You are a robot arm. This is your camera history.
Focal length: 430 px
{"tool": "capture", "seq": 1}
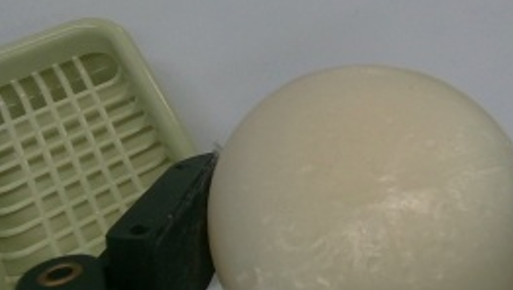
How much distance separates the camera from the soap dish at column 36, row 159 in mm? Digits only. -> 186
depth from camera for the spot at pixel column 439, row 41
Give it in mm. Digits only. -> 227
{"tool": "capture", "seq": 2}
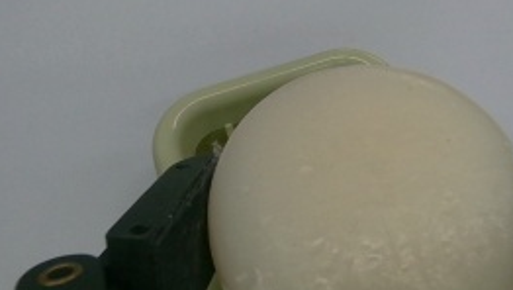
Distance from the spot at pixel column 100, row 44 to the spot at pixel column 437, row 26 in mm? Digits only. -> 154
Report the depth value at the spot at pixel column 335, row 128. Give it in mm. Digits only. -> 69
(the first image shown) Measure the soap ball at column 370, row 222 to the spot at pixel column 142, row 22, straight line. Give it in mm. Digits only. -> 216
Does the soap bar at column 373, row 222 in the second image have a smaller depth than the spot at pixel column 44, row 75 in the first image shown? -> Yes
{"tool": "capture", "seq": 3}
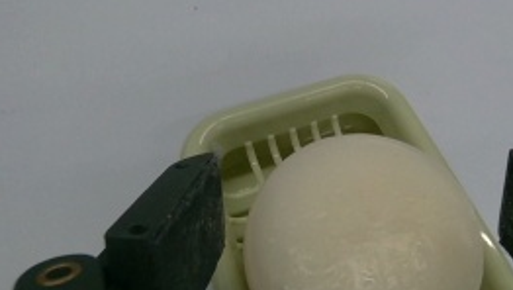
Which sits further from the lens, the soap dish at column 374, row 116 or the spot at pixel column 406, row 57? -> spot at pixel column 406, row 57
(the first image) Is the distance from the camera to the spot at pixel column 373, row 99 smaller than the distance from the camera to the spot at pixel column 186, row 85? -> Yes
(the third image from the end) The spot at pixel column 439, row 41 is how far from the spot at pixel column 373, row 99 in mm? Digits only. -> 184
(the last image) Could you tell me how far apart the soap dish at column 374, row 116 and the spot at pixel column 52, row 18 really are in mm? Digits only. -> 169
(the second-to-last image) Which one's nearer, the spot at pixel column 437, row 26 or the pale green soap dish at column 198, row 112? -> pale green soap dish at column 198, row 112
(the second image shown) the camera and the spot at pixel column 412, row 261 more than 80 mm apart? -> No
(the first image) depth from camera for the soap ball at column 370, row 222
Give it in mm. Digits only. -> 60
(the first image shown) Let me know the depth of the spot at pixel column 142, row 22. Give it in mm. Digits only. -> 246
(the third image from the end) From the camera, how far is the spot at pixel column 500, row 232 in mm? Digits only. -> 60
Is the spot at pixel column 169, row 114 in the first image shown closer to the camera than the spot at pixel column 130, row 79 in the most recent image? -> Yes
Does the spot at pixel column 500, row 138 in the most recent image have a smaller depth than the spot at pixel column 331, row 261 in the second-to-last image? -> No
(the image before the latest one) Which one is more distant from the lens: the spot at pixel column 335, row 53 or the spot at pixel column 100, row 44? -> spot at pixel column 100, row 44
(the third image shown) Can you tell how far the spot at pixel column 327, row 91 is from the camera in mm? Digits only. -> 157
